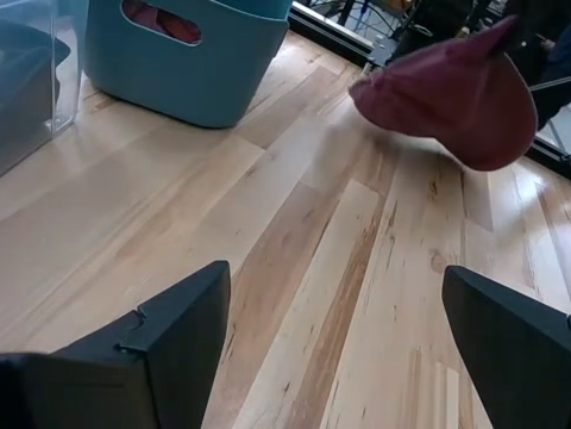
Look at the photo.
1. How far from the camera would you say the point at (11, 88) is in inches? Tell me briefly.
About 9.5 in from the camera.
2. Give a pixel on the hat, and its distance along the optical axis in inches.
(453, 97), 16.3 in
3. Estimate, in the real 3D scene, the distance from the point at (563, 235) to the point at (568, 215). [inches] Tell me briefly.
Roughly 3.0 in in a straight line.
